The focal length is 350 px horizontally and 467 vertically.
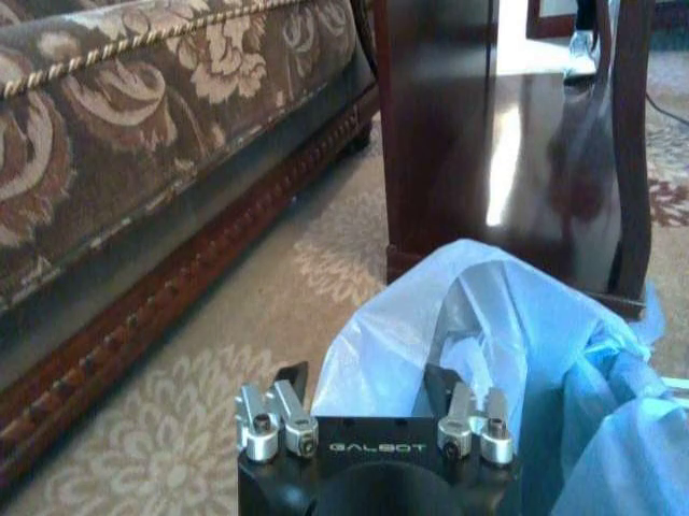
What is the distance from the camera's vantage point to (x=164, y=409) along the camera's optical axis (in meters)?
0.62

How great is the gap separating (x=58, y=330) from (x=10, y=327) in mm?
60

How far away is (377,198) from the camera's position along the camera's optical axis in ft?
3.52

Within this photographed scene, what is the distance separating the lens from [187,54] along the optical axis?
59.0 centimetres

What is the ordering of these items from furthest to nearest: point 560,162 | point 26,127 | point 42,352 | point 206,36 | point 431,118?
point 560,162
point 431,118
point 206,36
point 42,352
point 26,127

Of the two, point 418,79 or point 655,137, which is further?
point 655,137

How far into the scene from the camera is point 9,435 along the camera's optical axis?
476 mm

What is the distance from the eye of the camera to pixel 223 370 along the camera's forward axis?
2.207ft

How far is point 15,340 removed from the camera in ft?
1.55

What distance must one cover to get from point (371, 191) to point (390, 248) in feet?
1.26

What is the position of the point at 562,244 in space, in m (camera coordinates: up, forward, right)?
(0.027, 0.691, 0.423)

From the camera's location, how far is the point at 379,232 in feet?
3.11

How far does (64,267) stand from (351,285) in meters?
0.52

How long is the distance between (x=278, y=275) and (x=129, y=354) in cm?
34.7

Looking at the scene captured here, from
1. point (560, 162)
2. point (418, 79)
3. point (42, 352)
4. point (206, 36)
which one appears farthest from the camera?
point (560, 162)

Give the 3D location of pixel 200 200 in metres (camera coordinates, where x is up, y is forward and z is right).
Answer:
(0.095, 0.709, -0.303)

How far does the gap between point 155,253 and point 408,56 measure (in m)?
0.55

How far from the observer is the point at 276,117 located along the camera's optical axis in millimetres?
761

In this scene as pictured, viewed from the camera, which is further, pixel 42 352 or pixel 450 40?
pixel 450 40

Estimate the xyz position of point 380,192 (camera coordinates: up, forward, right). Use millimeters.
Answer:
(165, 1100, 97)

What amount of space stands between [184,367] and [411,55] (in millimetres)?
642

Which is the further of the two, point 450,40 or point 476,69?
point 476,69

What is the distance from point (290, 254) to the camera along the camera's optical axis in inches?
36.54
